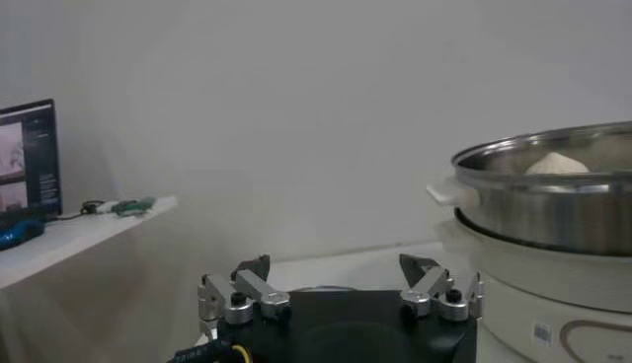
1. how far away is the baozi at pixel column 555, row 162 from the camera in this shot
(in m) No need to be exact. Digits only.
0.43
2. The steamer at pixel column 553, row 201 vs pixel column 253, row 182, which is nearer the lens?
steamer at pixel column 553, row 201
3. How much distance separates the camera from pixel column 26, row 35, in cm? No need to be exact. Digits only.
74
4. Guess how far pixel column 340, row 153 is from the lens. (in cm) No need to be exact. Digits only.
70
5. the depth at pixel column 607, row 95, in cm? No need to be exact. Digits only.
60
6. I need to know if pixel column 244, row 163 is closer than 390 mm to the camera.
no
